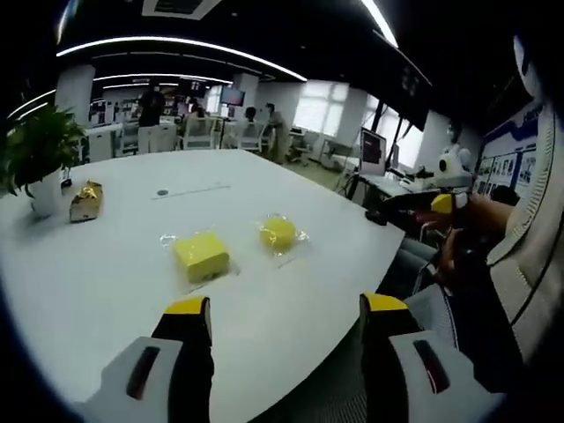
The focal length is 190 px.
**Is the separation between point (295, 122) and the camera under 2.4 m?
a) Yes b) No**
b

**What's the as-the-crow-flies distance from point (303, 91) to point (403, 256)?
a) 11.1 m b) 5.9 m**
b

**Given point (422, 156) and point (424, 246), return the one closer to the camera.
a) point (424, 246) b) point (422, 156)**
a

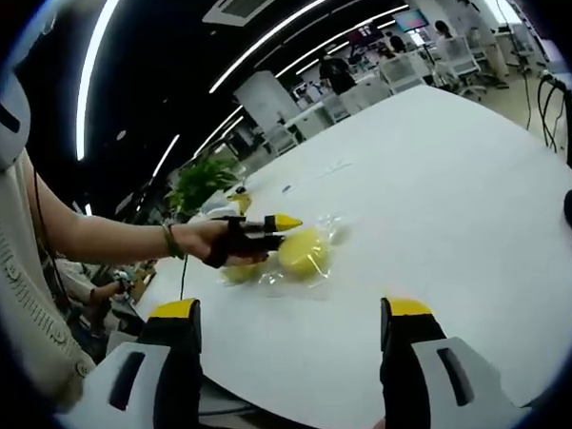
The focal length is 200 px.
**Is the separation between point (241, 324) and the camera under 0.1 m?
a) No b) Yes**
a

**What's the as-the-crow-flies distance from point (255, 140) to point (249, 360)?
a) 3.3 m b) 5.7 m**
b

**Given point (249, 360) and point (243, 112), return the one closer to the camera.
a) point (243, 112) b) point (249, 360)**
b

